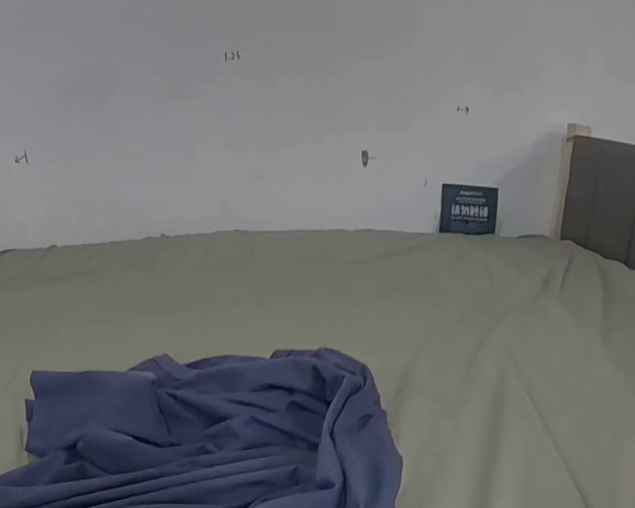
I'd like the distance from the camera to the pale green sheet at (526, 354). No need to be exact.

roughly 520 millimeters

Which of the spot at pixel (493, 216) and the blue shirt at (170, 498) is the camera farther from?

the spot at pixel (493, 216)

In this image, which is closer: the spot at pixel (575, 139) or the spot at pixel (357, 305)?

the spot at pixel (357, 305)

